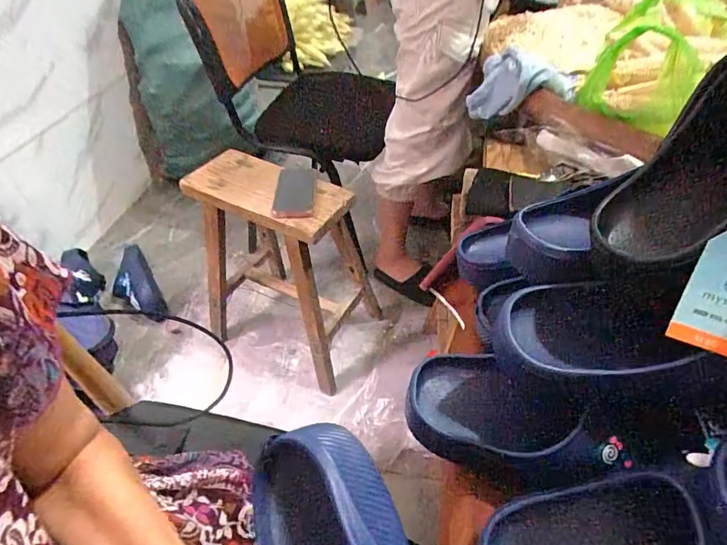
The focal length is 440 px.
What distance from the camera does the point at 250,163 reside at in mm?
1052

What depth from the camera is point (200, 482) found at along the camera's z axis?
1.471 feet

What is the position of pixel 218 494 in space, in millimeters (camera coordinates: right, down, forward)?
(-145, 225, 455)

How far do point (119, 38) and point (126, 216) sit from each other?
2.318 ft

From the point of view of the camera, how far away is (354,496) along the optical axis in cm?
27.3

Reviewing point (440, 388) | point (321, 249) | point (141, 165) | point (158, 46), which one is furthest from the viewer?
point (141, 165)

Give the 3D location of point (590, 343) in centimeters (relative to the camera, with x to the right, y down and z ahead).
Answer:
(18.2, 5.7, 33.7)

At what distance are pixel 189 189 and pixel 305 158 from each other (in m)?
0.37

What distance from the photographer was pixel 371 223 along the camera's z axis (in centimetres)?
182.1

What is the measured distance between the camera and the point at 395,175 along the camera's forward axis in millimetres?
1210

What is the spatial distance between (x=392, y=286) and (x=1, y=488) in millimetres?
1283

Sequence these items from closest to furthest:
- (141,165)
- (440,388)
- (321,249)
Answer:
(440,388), (321,249), (141,165)

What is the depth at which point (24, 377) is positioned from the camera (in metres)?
0.26

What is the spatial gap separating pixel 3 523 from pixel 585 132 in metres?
0.79

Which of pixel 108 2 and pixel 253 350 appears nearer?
pixel 253 350

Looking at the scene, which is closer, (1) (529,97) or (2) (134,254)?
(1) (529,97)

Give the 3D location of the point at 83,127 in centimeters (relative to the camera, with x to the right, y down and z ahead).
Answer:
(-114.0, -59.7, 189.3)

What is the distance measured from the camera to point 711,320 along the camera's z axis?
10.56 inches

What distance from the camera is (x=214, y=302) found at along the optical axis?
3.990 feet

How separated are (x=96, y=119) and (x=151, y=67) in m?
0.36

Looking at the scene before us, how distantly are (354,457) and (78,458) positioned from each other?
0.645ft

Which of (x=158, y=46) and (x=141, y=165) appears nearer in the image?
(x=158, y=46)

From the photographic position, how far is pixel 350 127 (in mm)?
1641
